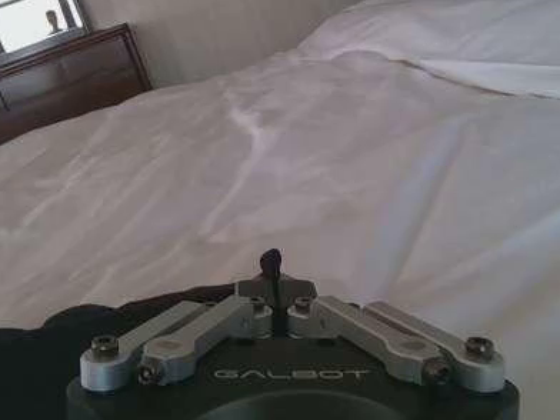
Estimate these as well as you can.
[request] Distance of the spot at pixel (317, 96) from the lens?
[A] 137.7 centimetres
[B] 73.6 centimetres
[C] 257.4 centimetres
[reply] B
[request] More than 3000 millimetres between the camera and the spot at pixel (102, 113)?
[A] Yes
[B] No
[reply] B
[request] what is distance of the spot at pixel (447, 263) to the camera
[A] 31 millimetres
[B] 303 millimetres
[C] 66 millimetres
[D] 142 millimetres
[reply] B
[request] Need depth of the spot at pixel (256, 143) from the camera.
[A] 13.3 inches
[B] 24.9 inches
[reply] B
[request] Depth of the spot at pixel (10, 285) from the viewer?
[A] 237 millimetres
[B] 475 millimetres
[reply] B
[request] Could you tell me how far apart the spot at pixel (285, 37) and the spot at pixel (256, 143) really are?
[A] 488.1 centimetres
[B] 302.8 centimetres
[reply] B
